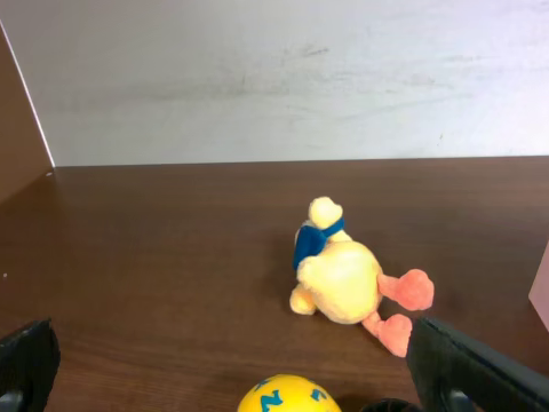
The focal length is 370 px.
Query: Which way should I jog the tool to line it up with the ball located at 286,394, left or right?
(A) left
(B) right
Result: (B)
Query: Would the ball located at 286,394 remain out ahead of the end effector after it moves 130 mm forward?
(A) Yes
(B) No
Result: (B)
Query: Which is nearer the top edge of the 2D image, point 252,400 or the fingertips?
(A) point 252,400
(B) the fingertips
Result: (B)
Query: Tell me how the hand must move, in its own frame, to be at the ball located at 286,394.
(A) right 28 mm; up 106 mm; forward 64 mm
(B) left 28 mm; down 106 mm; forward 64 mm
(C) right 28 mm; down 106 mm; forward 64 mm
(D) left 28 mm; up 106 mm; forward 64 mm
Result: (C)
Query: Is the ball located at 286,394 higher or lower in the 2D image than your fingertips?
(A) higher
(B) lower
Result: (B)
